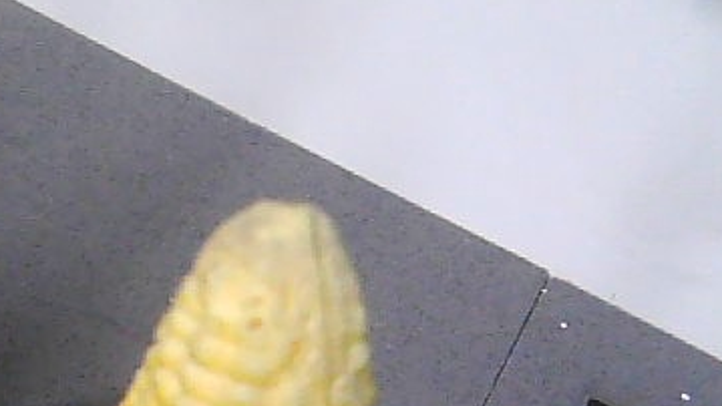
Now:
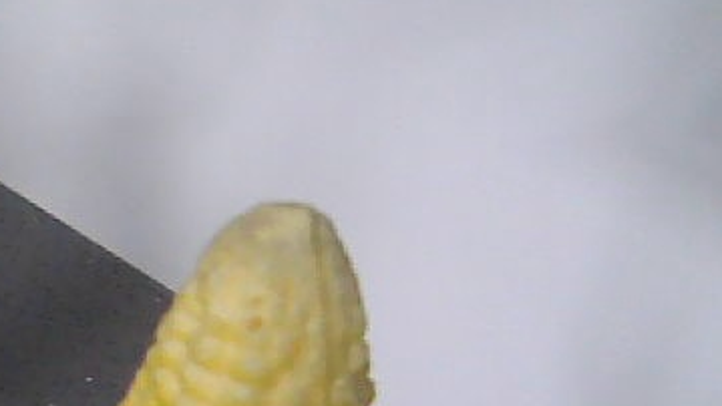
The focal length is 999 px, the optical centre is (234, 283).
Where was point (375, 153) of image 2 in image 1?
out of view
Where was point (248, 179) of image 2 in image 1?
out of view
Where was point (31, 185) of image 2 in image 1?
[108, 34]
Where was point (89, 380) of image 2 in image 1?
[177, 174]
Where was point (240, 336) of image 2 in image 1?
moved
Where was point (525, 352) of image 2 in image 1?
[532, 115]
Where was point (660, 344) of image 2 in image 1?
[636, 89]
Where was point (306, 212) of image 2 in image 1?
moved
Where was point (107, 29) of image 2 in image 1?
out of view
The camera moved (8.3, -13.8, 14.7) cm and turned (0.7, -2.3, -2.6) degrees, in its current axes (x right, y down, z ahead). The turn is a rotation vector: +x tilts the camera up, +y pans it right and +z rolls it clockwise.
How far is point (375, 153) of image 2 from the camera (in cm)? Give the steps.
Match in image 1: out of view, so can't triangulate
Depth by eye: about 54.0 cm
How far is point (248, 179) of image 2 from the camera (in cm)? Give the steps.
Match in image 1: out of view, so can't triangulate
Depth by eye: about 60.1 cm
